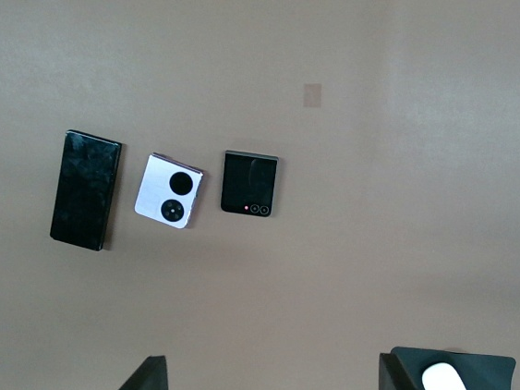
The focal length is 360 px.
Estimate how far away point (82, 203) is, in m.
0.49
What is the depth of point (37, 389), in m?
0.56
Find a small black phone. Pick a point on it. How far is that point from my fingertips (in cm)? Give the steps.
Where the fingertips would meet: at (275, 361), depth ≈ 16.4 cm
Small black phone: at (90, 156), depth ≈ 47.8 cm
Ahead = object depth - fingertip depth = 47.8 - 16.4 = 31.4 cm
Right of the fingertips ≈ -26.9 cm
Down from the fingertips ≈ -15.5 cm
Straight-line distance = √(ahead² + right² + down²) = √(31.4² + (-26.9)² + (-15.5)²) = 44.2 cm
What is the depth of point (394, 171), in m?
0.50
